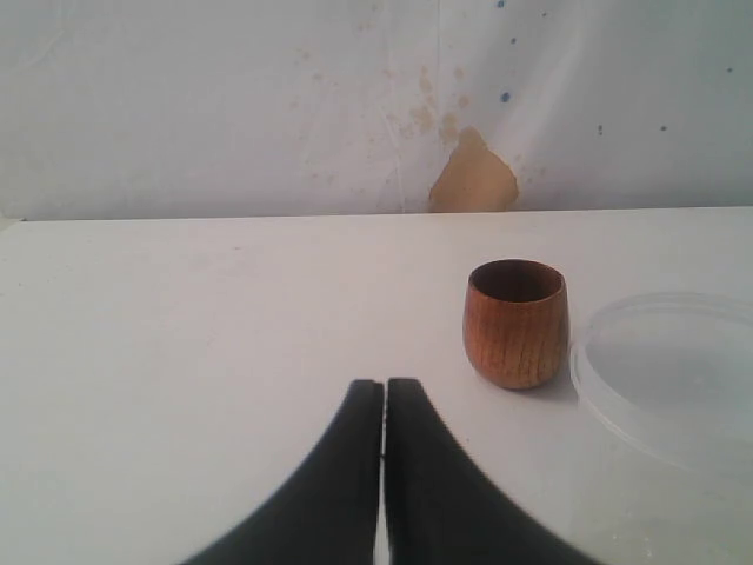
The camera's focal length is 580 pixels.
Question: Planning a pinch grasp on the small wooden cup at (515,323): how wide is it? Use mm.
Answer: Approximately 73 mm.

